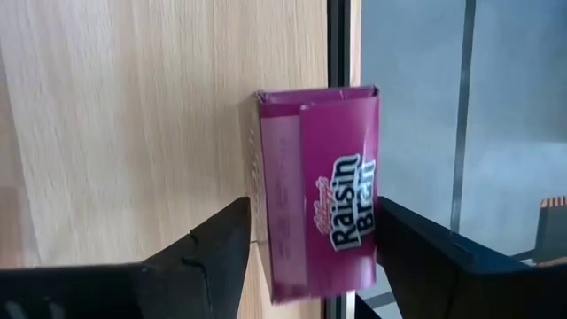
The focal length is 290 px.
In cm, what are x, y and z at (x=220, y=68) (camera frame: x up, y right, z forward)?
(5.8, -4.3, 18.1)

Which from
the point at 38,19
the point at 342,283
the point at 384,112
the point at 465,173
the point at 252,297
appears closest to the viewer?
the point at 342,283

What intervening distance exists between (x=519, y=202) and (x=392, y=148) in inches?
45.56

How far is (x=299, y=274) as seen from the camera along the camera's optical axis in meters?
0.087

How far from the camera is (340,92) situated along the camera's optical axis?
8.2cm

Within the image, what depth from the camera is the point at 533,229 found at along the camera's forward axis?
2004mm

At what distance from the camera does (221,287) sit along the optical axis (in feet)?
0.216

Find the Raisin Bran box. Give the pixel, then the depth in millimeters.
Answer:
[321, 191], 82 millimeters

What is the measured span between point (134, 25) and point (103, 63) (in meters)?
0.028

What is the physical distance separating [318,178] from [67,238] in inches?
6.63

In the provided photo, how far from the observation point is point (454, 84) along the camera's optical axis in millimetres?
1555

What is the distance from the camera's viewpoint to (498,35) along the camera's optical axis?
1.633 metres

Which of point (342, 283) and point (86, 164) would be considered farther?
point (86, 164)

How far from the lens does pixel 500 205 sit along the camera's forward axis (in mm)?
1836

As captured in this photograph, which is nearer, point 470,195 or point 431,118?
point 431,118

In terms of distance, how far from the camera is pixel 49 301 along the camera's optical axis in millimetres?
37

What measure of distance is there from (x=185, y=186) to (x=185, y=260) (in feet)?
0.441

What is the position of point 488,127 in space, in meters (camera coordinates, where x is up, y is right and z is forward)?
(0.197, 1.197, 1.697)
